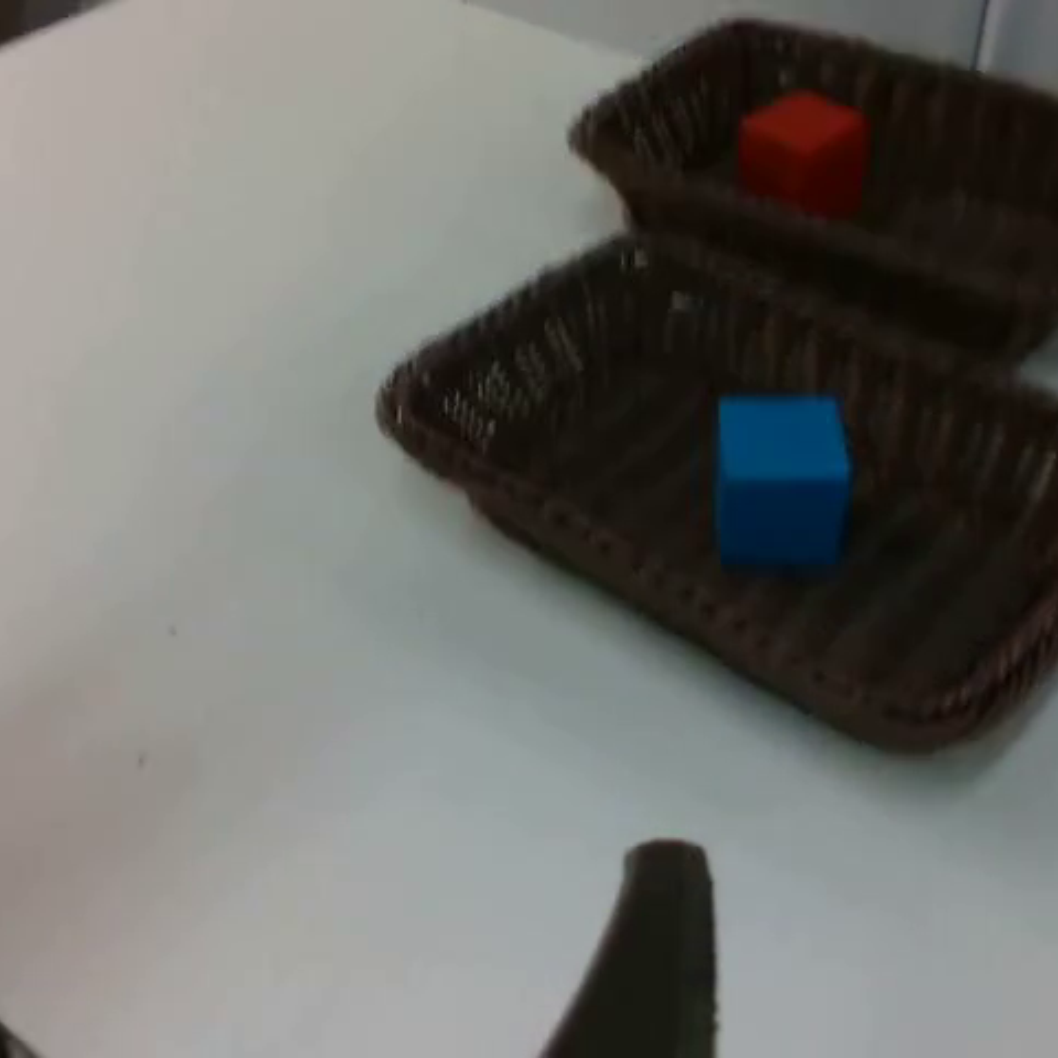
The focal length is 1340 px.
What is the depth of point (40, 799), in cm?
49.2
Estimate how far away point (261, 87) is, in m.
0.899
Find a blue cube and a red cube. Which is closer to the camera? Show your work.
Blue cube: at (783, 457), depth ~ 52.3 cm
Red cube: at (803, 148), depth ~ 68.9 cm
Comparison: 52.3 < 68.9
Closer: blue cube
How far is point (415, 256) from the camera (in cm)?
75.1
